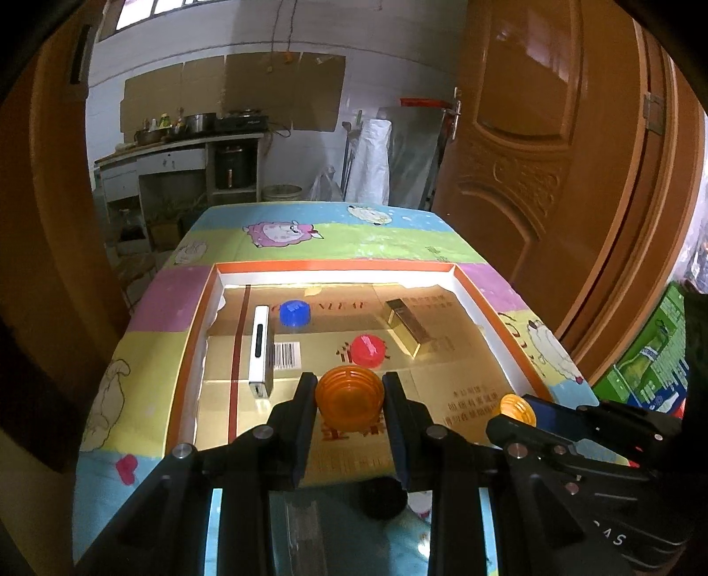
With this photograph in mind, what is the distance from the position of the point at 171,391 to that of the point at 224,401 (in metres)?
0.051

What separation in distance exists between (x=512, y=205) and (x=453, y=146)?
0.457 meters

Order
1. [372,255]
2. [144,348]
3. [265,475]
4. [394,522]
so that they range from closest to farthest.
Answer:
[265,475] < [394,522] < [144,348] < [372,255]

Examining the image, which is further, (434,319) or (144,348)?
(434,319)

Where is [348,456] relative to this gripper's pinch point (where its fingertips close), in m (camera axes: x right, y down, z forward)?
(-0.002, 0.066, 0.038)

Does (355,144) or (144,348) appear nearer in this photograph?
(144,348)

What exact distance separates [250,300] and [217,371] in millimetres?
98

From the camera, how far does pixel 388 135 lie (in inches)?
47.98

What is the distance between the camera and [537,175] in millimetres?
531

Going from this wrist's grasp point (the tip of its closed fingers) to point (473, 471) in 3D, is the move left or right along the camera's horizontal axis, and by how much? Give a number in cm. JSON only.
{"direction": "right", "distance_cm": 3.3}

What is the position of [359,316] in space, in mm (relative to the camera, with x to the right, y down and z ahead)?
(8, 7, 278)

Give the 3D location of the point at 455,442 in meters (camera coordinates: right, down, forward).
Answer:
(0.032, 0.040, 0.071)

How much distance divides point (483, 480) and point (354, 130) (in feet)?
5.756

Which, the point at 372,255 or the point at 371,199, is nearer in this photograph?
the point at 372,255

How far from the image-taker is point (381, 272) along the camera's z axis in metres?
0.323

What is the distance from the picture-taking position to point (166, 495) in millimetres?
47

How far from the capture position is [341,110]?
165.2 cm

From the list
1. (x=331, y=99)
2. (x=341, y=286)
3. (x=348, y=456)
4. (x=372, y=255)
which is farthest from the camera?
(x=331, y=99)

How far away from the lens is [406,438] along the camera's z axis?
77 mm

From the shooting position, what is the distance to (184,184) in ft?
4.693

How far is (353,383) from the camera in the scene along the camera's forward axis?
11.5cm

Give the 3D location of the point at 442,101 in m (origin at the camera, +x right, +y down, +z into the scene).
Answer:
(0.520, -1.186, 1.144)

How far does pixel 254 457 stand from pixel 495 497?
0.239 ft

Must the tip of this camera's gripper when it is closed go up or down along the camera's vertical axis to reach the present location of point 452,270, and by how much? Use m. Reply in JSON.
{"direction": "up", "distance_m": 0.086}

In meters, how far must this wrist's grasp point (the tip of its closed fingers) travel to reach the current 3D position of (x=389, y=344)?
0.124

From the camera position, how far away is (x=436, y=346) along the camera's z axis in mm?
257

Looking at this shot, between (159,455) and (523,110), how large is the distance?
1.005 m
